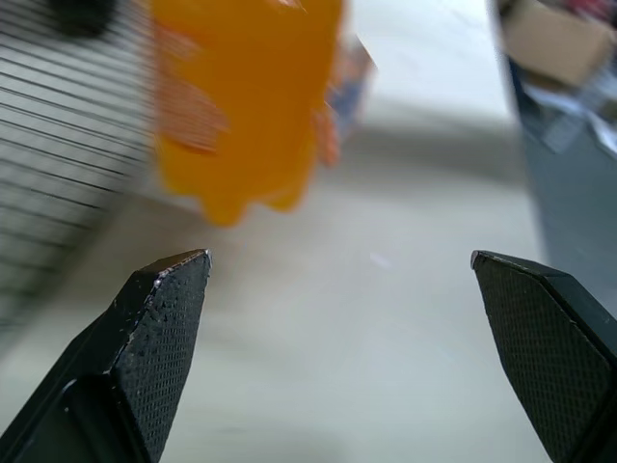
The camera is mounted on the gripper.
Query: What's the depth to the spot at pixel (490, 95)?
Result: Close to 323 millimeters.
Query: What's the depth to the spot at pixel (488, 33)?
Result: Close to 418 millimeters.
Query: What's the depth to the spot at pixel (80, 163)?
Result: Close to 200 millimeters.
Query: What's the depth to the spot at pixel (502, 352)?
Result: Close to 87 millimeters.
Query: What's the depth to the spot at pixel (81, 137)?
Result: Close to 211 millimeters.
